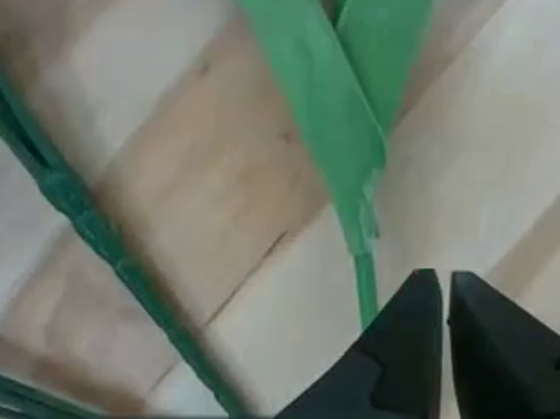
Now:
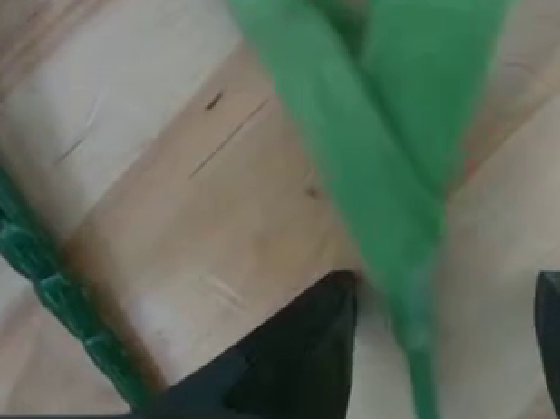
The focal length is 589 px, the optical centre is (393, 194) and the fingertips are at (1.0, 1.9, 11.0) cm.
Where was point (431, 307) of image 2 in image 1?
[381, 213]
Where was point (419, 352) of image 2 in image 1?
[365, 254]
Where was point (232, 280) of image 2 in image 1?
[227, 210]
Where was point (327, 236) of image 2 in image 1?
[299, 173]
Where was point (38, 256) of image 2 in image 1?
[75, 196]
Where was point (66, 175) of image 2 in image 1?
[92, 131]
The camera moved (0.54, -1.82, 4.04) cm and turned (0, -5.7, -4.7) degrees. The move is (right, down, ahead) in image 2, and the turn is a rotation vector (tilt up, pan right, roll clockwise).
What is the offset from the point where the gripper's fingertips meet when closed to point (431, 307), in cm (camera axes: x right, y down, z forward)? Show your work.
Match in image 1: (381, 213)
Lens distortion: small
Without the rotation = (381, 213) rotated by (0, 5.7, 4.7) degrees = (438, 214)
Disparity in y = 214 - 307 = -93 px
Pixels from centre = 214 - 194 = 20 px
Depth = (focal length × move down - pixels from centre × move ahead) / disparity = (589 × (-1.82) - 20 × 4.04) / (-93) = (-1071.98 - 80.8) / (-93) = -1152.78 / (-93) = 12.4 cm
Right of the camera = (x - centre x) × depth / focal length = (431 - 393) × 12.4 / 589 = 0.8 cm
Down from the camera = (y - centre y) × depth / focal length = (307 - 194) × 12.4 / 589 = 2.4 cm
Offset = (right, down, depth) - fingertips = (0.8, 2.4, 12.4) - (1.0, 1.9, 11.0) = (-0.2, 0.5, 1.4) cm
Is that point where the fingertips would close? maybe
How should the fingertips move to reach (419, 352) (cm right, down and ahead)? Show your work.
Match in image 1: (365, 254)
Lens distortion: small
Without the rotation = (365, 254) rotated by (0, 5.7, 4.7) degrees = (419, 254)
Disparity in y = 254 - 352 = -98 px
Pixels from centre = 254 - 194 = 60 px
Depth = (focal length × move down - pixels from centre × move ahead) / disparity = (589 × (-1.82) - 60 × 4.04) / (-98) = (-1071.98 - 242.4) / (-98) = -1314.38 / (-98) = 13.4 cm
Right of the camera = (x - centre x) × depth / focal length = (419 - 393) × 13.4 / 589 = 0.6 cm
Down from the camera = (y - centre y) × depth / focal length = (352 - 194) × 13.4 / 589 = 3.6 cm
Offset = (right, down, depth) - fingertips = (0.6, 3.6, 13.4) - (1.0, 1.9, 11.0) = (-0.4, 1.7, 2.4) cm
Is that point where the fingertips would close? no
